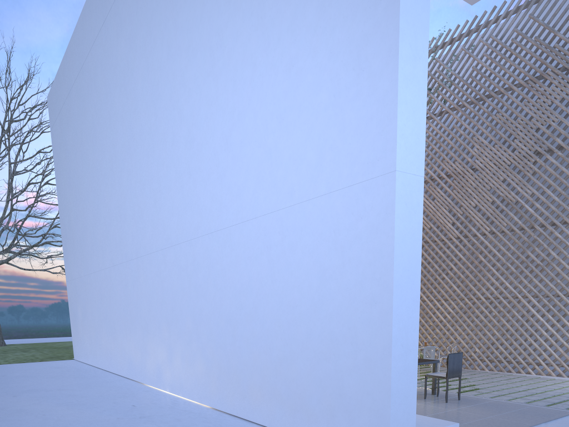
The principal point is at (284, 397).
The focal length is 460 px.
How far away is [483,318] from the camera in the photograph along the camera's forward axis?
5739 mm

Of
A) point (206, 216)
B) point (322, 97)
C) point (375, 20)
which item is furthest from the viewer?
point (206, 216)

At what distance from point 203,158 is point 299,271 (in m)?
1.49

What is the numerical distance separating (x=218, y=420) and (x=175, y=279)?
1.53 m

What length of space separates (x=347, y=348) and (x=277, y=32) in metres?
1.83

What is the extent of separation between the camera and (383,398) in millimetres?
2235

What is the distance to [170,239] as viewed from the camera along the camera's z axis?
412 cm

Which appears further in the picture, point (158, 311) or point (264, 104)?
point (158, 311)

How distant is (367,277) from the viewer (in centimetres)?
223

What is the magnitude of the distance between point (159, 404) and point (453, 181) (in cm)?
461

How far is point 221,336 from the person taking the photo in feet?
11.6

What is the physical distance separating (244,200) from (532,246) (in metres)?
3.79

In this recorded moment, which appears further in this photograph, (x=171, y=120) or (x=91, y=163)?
(x=91, y=163)

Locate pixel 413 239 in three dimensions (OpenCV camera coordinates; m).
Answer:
(0.60, -0.74, 2.13)

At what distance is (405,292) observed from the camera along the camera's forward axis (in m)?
2.15

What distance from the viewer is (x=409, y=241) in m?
2.12

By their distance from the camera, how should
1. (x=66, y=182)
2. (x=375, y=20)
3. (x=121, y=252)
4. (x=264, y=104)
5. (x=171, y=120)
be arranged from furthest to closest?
(x=66, y=182) → (x=121, y=252) → (x=171, y=120) → (x=264, y=104) → (x=375, y=20)

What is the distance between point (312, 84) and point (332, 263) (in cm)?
93

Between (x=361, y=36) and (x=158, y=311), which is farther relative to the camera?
(x=158, y=311)

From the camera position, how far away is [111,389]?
495cm

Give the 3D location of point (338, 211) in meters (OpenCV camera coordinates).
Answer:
(0.28, -0.95, 2.33)

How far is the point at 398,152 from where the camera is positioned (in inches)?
78.9

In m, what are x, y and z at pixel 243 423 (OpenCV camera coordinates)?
(-0.30, 0.19, 3.31)
